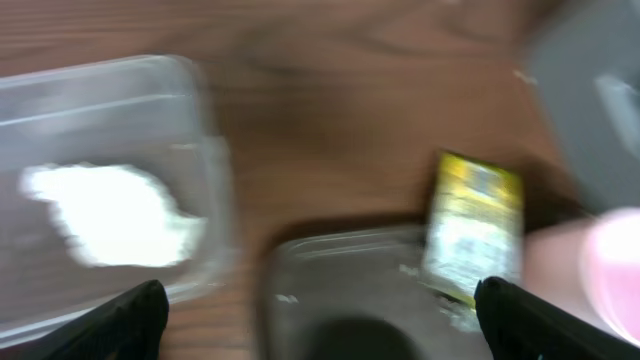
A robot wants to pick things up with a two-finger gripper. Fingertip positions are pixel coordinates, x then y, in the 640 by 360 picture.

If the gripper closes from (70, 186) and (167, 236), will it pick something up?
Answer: No

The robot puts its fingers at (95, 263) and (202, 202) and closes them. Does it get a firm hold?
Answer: No

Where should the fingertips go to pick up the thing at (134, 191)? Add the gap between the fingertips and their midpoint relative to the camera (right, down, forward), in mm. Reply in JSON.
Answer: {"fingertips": [[66, 245], [167, 177]], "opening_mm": 87, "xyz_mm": [-157, 23, 248]}

